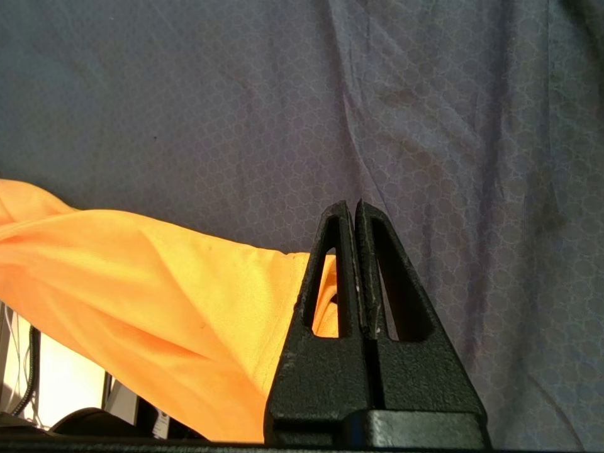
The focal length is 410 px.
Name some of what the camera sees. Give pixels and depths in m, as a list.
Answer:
- garment (133, 290): 0.261 m

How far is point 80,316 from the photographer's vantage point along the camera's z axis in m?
0.315

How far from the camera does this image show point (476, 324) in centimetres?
17.6

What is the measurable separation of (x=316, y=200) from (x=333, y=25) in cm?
9.2

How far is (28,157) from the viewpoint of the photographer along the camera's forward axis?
0.354 m

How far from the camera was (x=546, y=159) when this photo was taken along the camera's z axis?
6.59 inches

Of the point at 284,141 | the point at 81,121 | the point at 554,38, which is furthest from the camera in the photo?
the point at 81,121

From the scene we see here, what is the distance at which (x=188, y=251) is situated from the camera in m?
0.240

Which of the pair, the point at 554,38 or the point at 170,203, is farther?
the point at 170,203

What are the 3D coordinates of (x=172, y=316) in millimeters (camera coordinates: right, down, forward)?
(-80, 55, 255)

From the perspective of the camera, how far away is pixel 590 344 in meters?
0.168

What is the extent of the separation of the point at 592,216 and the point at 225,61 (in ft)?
0.705

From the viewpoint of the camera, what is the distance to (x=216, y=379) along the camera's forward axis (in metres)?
0.249

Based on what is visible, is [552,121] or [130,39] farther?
[130,39]

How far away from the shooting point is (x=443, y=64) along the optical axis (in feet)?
0.621

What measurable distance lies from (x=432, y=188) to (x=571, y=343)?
9.0 cm

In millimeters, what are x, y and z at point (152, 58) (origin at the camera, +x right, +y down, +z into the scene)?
(-102, -115, 282)

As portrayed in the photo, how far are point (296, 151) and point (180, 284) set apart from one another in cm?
9.8
